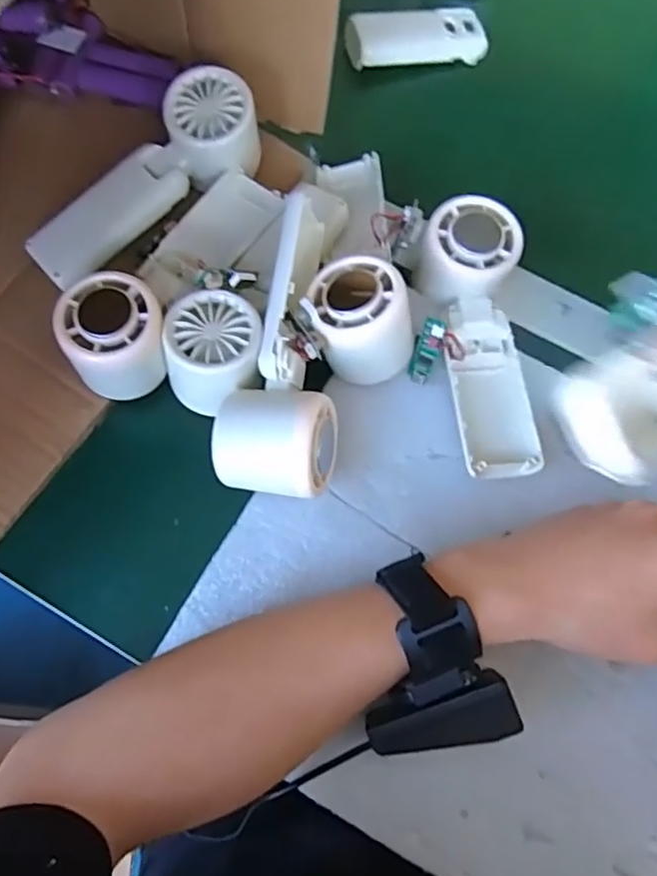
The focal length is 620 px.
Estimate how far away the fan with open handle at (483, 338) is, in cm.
36.8
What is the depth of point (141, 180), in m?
0.38
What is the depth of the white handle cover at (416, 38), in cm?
47.7
